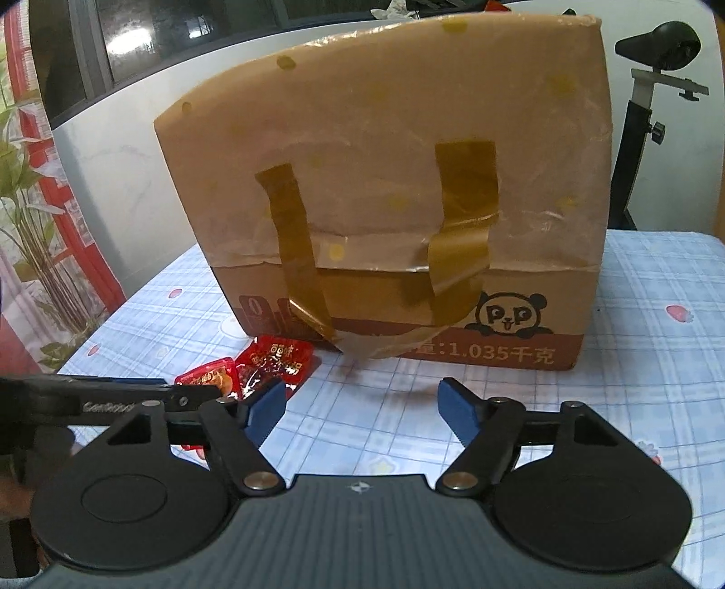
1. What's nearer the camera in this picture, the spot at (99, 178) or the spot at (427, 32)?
the spot at (427, 32)
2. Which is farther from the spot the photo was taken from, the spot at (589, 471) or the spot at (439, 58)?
the spot at (439, 58)
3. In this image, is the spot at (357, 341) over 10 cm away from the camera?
yes
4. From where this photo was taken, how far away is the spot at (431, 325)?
about 19.8 cm
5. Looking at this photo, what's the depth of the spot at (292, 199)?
about 19.8 cm
